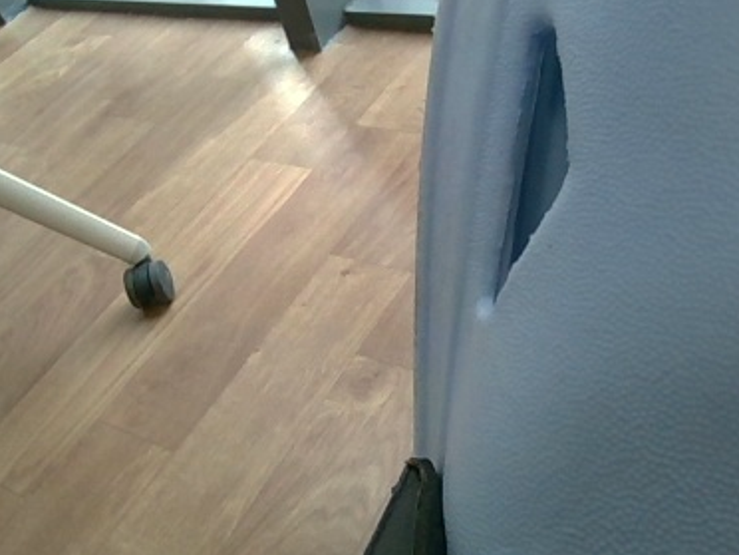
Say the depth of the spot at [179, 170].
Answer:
119.0 centimetres
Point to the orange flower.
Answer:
not in the image
